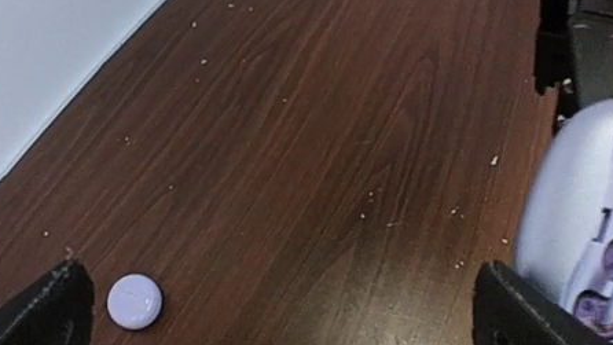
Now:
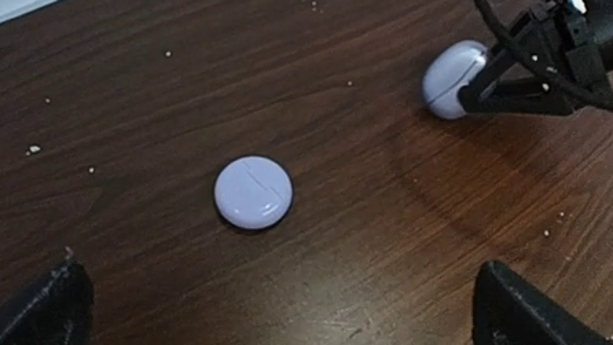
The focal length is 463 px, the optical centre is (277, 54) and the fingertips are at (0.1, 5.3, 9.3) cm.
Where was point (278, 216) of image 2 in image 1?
[158, 309]
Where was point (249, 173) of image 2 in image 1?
[125, 291]
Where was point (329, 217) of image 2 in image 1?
[193, 291]
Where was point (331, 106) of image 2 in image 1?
[165, 211]
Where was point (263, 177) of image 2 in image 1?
[135, 289]
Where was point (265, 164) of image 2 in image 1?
[133, 279]
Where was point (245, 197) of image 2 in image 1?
[128, 308]
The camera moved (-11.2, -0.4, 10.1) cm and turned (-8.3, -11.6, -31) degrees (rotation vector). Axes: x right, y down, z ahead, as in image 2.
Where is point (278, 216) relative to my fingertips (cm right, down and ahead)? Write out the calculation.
Same point in image 1: (158, 309)
Lens distortion: too large to triangulate
Depth by eye ≈ 27.7 cm
Right of the camera ≈ 0.0 cm
Down from the camera ≈ 10.1 cm
From the fingertips = (right, down, depth) - fingertips = (0.0, 10.1, 27.7) - (0.1, 5.3, 9.3) = (-0.1, 4.8, 18.4) cm
Would the fingertips close on that exact spot? no
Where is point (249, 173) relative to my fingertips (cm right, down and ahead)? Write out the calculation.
Same point in image 1: (125, 291)
Lens distortion: too large to triangulate
Depth by eye ≈ 28.7 cm
Right of the camera ≈ -1.8 cm
Down from the camera ≈ 7.6 cm
From the fingertips = (right, down, depth) - fingertips = (-1.8, 7.6, 28.7) - (0.1, 5.3, 9.3) = (-1.9, 2.3, 19.4) cm
Would the fingertips close on that exact spot? no
